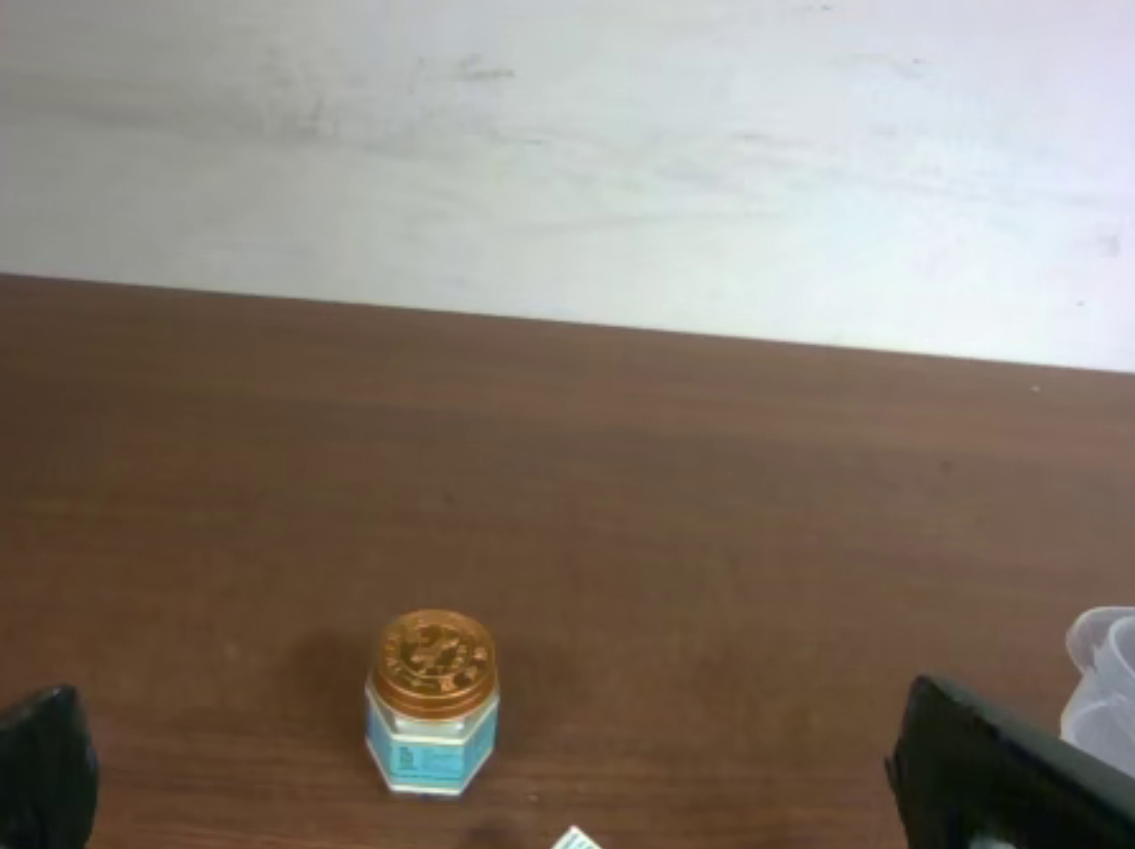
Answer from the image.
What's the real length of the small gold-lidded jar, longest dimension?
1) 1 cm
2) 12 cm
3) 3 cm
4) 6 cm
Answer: 4)
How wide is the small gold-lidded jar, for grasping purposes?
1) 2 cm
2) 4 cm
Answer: 2)
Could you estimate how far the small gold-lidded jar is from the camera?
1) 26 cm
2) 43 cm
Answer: 1)
